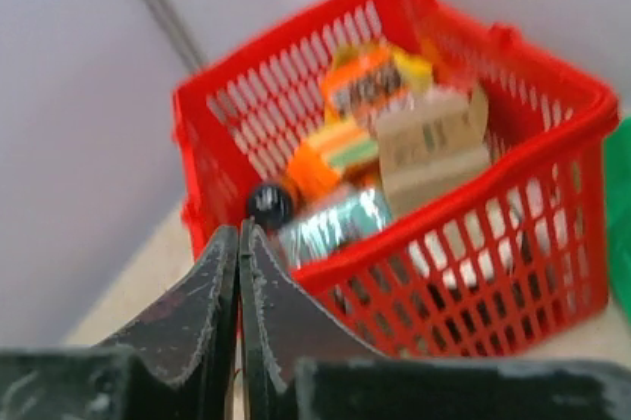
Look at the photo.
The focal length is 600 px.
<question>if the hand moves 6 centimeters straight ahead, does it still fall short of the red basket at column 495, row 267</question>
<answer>yes</answer>
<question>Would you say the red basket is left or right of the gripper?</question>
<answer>right</answer>
